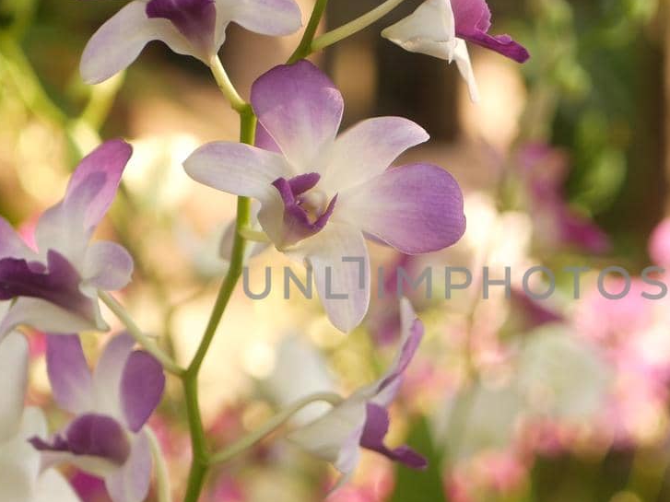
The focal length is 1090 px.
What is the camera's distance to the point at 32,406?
0.27 metres

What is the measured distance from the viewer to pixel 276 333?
0.90m

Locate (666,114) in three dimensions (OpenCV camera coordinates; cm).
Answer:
(54, -22, 173)

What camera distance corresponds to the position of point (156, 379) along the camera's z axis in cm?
25

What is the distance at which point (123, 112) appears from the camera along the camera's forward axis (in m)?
1.88

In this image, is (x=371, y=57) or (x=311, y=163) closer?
(x=311, y=163)

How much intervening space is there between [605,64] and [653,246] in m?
1.16

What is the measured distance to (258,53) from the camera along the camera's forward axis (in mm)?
2000

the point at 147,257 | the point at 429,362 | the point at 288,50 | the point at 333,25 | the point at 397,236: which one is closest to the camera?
the point at 397,236

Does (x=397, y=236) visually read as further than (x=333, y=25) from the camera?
No

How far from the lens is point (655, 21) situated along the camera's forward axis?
1.71 metres

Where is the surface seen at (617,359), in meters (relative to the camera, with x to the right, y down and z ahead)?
(0.21, 0.08, 0.79)

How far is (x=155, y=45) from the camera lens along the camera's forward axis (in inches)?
70.3

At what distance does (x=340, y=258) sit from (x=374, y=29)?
165cm

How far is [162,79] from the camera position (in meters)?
1.63

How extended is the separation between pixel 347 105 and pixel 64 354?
5.36 ft

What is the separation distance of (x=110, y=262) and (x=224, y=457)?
0.05 metres

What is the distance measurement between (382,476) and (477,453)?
0.90ft

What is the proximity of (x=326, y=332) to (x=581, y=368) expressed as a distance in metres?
0.27

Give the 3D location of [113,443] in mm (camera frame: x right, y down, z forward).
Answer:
(-50, 44, 252)

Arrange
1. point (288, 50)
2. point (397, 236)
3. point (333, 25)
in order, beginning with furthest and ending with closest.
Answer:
point (288, 50), point (333, 25), point (397, 236)

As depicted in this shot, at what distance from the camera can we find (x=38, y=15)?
158cm

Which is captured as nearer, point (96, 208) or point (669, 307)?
point (96, 208)
